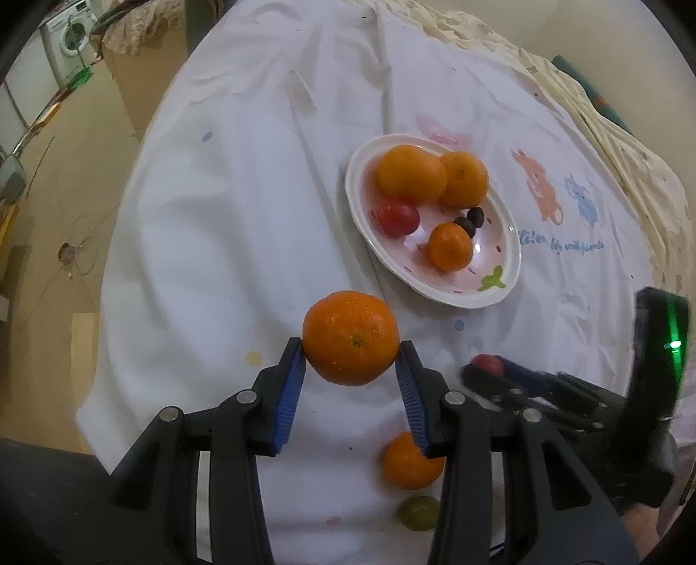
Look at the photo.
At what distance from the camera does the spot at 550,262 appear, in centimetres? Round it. 26cm.
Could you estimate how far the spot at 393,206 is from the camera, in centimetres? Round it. 21cm.
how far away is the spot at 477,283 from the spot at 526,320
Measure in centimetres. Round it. 7cm.
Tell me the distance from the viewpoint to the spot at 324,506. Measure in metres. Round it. 0.12m.
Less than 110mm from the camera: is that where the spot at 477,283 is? No.
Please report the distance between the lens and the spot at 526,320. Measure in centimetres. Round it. 23cm.
